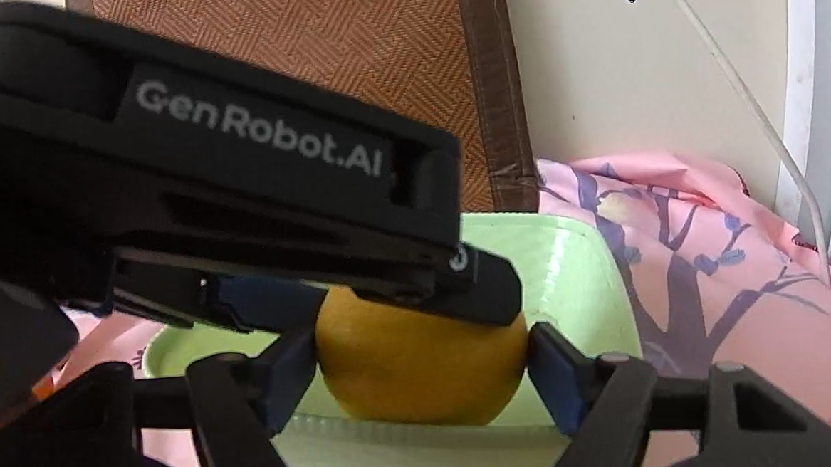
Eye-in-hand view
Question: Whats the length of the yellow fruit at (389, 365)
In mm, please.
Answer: 51 millimeters

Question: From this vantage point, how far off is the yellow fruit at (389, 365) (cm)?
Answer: 11.9 centimeters

